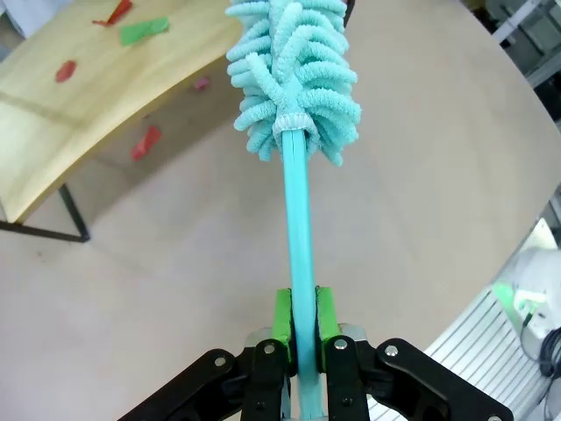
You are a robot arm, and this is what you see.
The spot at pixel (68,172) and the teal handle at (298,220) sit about twenty-two centimetres from each other.
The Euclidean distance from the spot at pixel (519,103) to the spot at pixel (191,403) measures sixty-eight centimetres.
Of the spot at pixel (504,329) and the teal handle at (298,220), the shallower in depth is the teal handle at (298,220).
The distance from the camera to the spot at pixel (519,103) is forty-seven centimetres.
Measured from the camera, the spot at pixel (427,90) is forty-four centimetres away.
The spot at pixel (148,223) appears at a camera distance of thirty-eight centimetres.
